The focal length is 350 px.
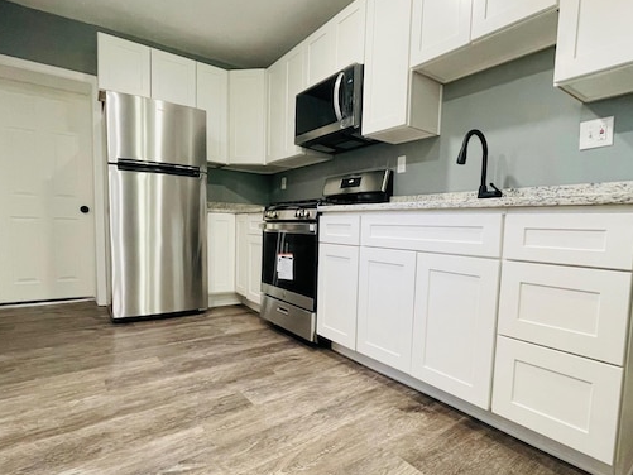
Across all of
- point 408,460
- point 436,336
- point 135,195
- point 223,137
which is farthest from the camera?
point 223,137

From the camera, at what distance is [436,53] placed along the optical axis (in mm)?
1811

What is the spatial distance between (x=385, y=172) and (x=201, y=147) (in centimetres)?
163

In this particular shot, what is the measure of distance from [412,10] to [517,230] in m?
1.43

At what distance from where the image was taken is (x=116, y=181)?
277 cm

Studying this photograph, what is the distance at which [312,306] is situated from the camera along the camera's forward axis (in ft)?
7.44

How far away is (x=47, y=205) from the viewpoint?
3517 mm

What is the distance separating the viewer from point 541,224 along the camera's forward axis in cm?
113

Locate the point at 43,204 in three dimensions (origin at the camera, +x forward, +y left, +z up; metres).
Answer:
(3.50, 2.56, 0.30)

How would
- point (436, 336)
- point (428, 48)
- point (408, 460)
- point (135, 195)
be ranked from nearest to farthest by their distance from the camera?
point (408, 460) → point (436, 336) → point (428, 48) → point (135, 195)

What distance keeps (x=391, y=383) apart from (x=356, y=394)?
231 millimetres

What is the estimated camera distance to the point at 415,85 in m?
2.01

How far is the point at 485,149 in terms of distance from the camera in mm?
1645

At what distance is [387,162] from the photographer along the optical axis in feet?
8.19

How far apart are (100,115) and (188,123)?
0.90m

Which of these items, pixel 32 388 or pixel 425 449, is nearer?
pixel 425 449

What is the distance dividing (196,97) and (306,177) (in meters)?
1.23

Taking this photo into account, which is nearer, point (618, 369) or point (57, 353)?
point (618, 369)

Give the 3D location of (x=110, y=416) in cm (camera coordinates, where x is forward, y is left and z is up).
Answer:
(142, 82, -72)

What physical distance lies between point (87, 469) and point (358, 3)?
107 inches

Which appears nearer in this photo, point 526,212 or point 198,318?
point 526,212

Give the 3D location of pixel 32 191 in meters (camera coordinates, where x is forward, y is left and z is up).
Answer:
(3.46, 2.63, 0.41)

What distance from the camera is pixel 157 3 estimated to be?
291 cm
